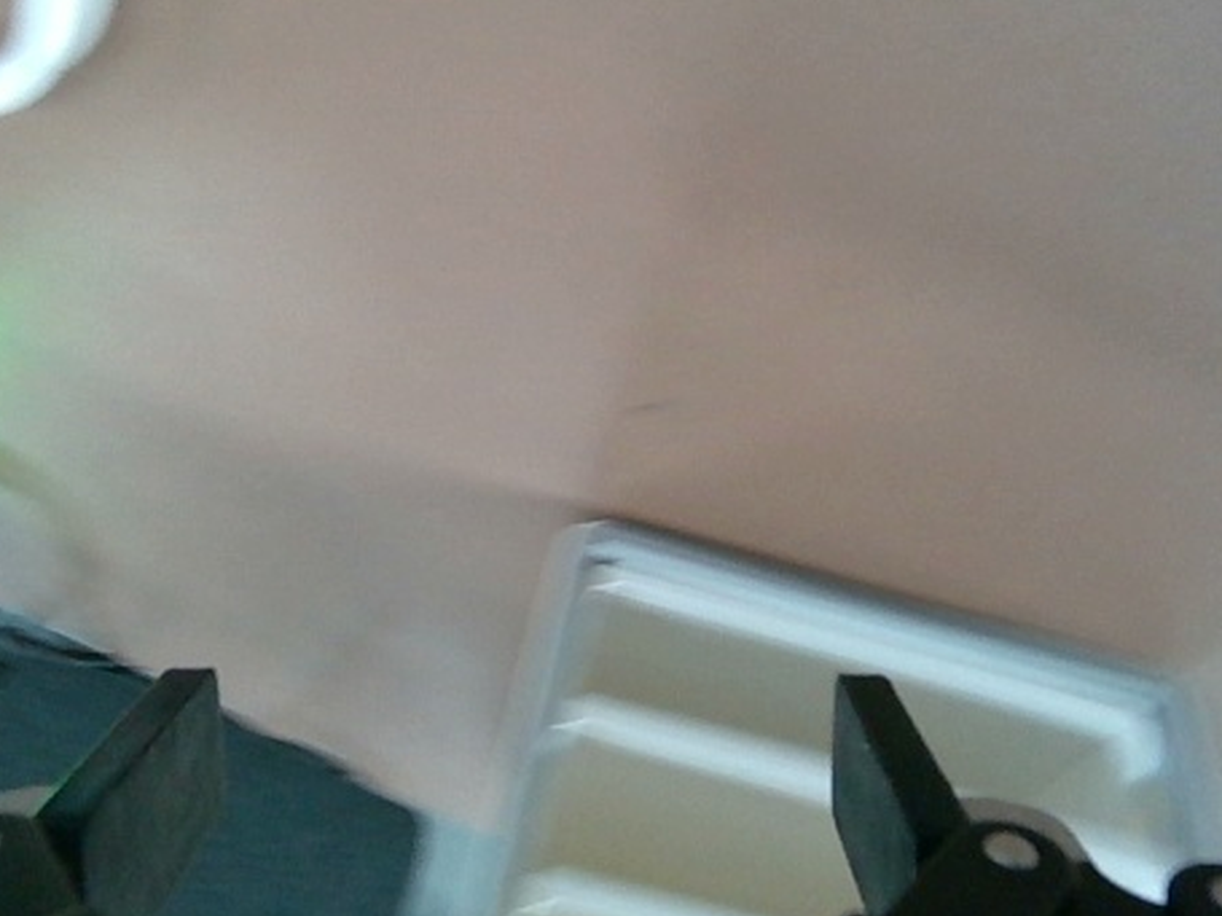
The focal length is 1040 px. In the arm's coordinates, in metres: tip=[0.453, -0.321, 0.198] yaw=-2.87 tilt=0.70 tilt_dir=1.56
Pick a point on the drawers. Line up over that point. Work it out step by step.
Drawers: pixel (723, 820)
Going straight down, the gripper lands at: (702, 82)
Offset right in the picture ≈ 0.038 m
Offset up in the picture ≈ -0.260 m
Picture right, in the arm's axes = (cos(yaw), sin(yaw)) = (cos(-2.87), sin(-2.87)) = (-0.963, -0.268)
Picture up, in the arm's axes = (-sin(yaw), cos(yaw)) = (0.268, -0.963)
Move = offset right · picture right + offset up · picture up = 0.038 · (-0.963, -0.268) + (-0.260) · (0.268, -0.963) = (-0.106, 0.240) m
New position = tip + move = (0.453, -0.321) + (-0.106, 0.240) = (0.347, -0.081) m
Distance to move = √((-0.106)² + 0.240²) = 0.262 m
Lined up already (within 0.02 m)? 0.262 ≥ 0.02, so no
